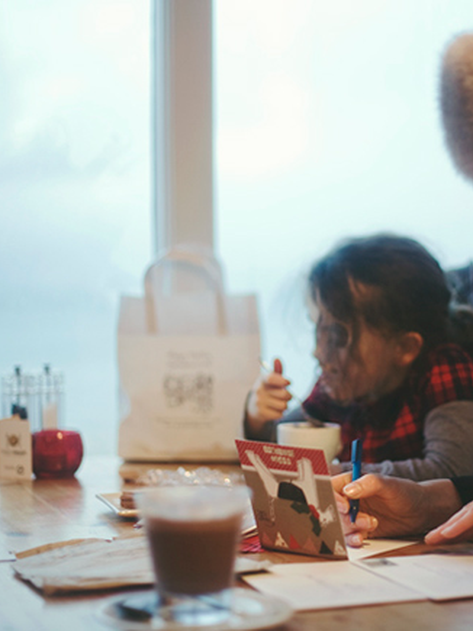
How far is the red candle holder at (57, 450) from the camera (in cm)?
173.9
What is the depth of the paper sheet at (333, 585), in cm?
93.3
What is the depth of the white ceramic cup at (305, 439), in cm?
164.3
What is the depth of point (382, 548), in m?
1.132
